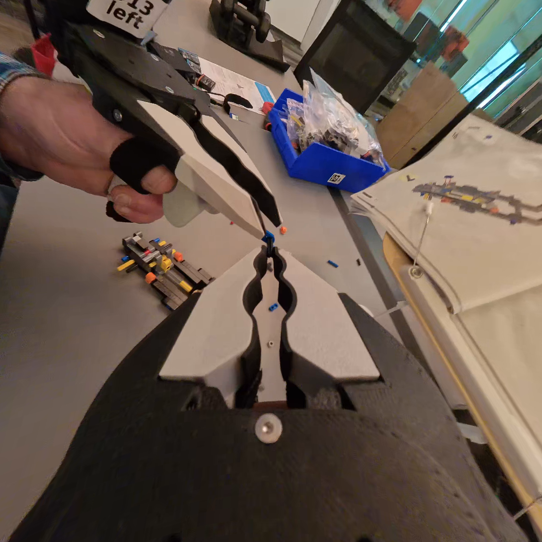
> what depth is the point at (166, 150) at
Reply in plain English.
The camera is 12.7 centimetres from the point at (166, 150).
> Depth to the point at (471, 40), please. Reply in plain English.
Approximately 398.3 centimetres.
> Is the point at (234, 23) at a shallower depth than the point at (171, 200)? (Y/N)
N
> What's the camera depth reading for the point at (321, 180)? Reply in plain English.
I'd estimate 60.0 centimetres.
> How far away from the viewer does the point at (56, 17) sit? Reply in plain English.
About 13.3 centimetres.
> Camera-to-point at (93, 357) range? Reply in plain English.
About 22.8 centimetres from the camera.
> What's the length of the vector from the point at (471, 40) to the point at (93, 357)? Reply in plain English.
It comes to 668.0 centimetres.
